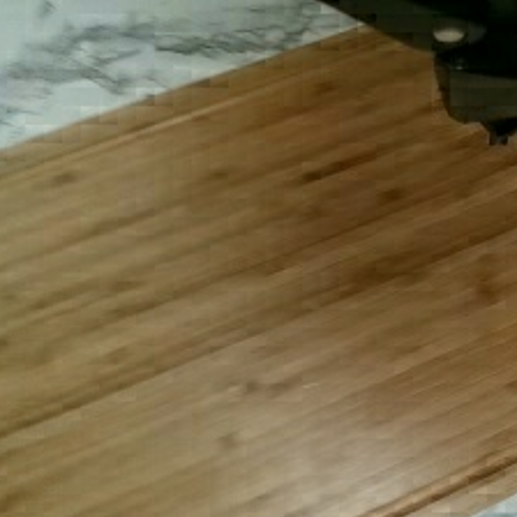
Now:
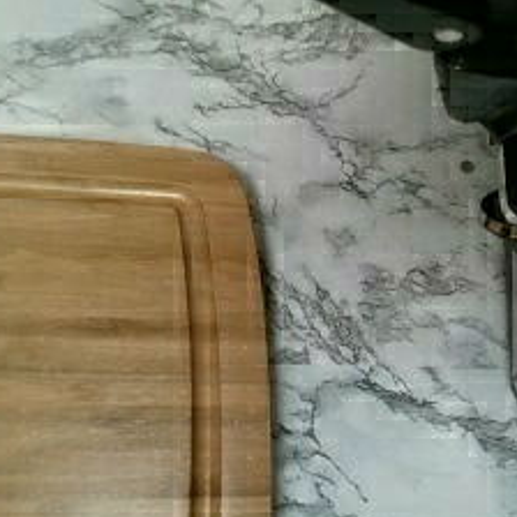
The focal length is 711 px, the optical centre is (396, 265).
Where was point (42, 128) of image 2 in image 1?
[330, 34]
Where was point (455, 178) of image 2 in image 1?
out of view
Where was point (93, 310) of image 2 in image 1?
[422, 100]
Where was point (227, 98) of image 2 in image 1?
out of view
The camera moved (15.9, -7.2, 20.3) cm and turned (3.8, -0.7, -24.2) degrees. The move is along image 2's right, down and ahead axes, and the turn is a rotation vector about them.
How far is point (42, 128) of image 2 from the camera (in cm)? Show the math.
Match in image 1: (330, 34)
Lens distortion: small
Without the rotation = (330, 34) rotated by (-3.8, 0.7, 24.2) degrees = (428, 79)
Parallax in x = 428 - 42 = 386 px
Pixels from centre = 428 - 396 = 32 px
Depth = (focal length × move right - pixels from centre × move ahead) / parallax = (711 × 15.9 - 32 × 20.3) / 386 = (11304.9 - 649.6) / 386 = 10655.3 / 386 = 27.6 cm
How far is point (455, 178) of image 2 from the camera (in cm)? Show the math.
Match in image 1: out of view, so can't triangulate
Depth ≈ 30.3 cm
